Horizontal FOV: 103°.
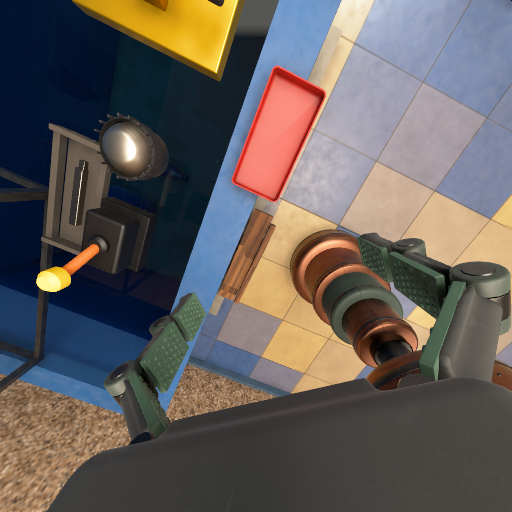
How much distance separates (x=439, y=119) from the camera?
3.702 ft

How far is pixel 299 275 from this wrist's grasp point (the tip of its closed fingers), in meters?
1.137

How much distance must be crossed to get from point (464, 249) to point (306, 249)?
43.22 inches

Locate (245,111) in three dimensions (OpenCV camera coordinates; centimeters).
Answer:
(-2.2, -29.6, 41.6)

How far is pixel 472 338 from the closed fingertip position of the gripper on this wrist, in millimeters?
118

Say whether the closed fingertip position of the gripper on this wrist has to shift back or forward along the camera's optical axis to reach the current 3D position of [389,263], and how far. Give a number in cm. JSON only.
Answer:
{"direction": "back", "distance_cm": 4.4}

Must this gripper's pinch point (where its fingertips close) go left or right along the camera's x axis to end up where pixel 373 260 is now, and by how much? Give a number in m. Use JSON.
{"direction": "right", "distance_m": 0.064}

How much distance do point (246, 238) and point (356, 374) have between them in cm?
158.0

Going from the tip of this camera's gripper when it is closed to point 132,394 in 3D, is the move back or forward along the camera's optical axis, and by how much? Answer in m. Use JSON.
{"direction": "back", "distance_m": 0.081}

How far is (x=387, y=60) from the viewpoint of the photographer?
1.056m

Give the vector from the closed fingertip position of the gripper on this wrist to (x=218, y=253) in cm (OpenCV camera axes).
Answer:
(-11.2, -2.5, 35.3)

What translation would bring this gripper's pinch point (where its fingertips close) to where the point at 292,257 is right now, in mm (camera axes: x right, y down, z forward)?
(233, -9, 1214)

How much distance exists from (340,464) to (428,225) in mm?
1717

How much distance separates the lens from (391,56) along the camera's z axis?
3.445ft

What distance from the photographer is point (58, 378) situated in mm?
707

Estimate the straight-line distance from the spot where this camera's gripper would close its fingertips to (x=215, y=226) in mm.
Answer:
361

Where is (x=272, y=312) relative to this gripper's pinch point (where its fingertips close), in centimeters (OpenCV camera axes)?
(11.5, 42.8, 143.3)

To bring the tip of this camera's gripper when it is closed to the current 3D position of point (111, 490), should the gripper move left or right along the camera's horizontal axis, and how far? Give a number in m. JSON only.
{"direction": "left", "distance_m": 0.043}

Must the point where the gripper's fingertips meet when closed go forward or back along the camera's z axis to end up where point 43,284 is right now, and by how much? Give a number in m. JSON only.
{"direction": "forward", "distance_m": 0.151}

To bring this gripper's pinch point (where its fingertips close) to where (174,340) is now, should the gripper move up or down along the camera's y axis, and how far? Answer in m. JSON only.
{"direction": "down", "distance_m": 0.036}
